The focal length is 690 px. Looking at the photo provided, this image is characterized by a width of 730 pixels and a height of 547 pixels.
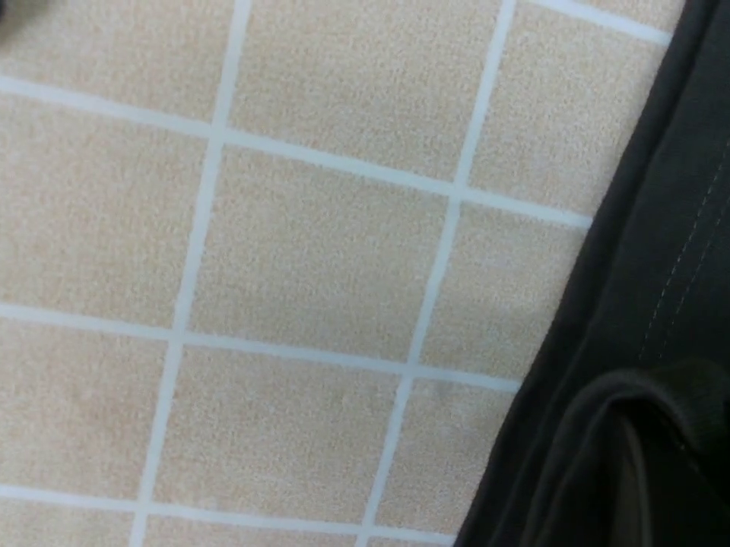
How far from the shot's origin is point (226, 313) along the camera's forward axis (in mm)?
148

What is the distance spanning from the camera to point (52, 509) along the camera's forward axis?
0.496 ft

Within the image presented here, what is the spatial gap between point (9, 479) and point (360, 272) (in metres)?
0.085

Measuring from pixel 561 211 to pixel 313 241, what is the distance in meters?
0.057

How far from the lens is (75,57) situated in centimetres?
13.3

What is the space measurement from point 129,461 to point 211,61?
8.6 centimetres

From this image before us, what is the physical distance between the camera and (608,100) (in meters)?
0.153

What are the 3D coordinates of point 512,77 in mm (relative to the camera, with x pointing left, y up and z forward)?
(-32, 42, 147)

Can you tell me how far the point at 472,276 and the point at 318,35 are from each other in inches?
2.40

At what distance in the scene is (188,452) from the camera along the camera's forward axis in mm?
153

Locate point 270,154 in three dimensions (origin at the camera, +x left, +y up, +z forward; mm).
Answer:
(19, 24, 143)

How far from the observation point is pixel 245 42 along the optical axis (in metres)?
0.137

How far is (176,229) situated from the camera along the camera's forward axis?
0.143m

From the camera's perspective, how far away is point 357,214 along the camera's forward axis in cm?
14.8

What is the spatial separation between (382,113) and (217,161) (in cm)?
3.5

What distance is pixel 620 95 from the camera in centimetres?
15.4

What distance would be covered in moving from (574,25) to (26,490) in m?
0.154

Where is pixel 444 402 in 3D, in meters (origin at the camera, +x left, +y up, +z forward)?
(-0.019, -0.030, 0.159)
